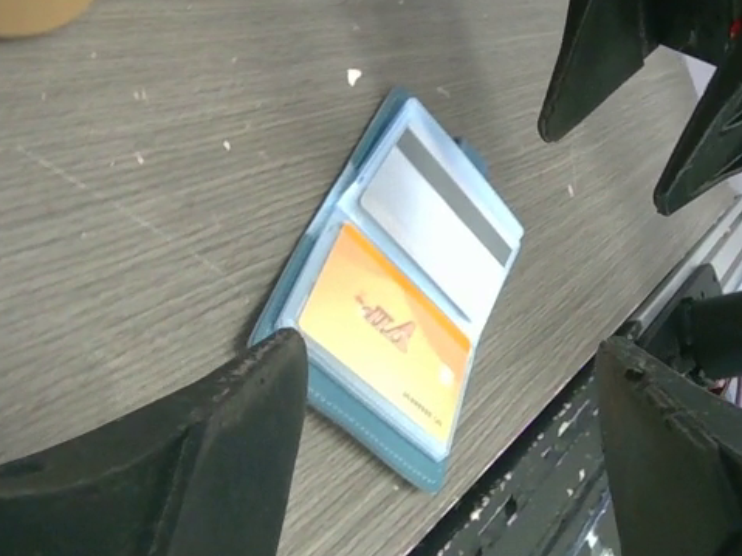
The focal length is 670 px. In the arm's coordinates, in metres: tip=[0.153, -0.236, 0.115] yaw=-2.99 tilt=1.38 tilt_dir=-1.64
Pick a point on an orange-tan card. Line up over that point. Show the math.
Orange-tan card: pixel (371, 318)
Where the gripper would land: (200, 410)
Gap right in the image ≈ 0.057 m
Gap up in the image ≈ 0.043 m
Image right, in the arm's axes = (cos(yaw), sin(yaw)) = (cos(-2.99), sin(-2.99)) = (-0.989, -0.151)
Image up, in the arm's axes = (-sin(yaw), cos(yaw)) = (0.151, -0.989)
Move = gap right × image right + gap up × image up = 0.057 × (-0.989, -0.151) + 0.043 × (0.151, -0.989) = (-0.050, -0.051) m
New position = tip + move = (0.153, -0.236) + (-0.050, -0.051) = (0.103, -0.287) m
Distance to move = √((-0.050)² + (-0.051)²) = 0.071 m
Lined up before moving (within 0.02 m)? 0.071 ≥ 0.02, so no
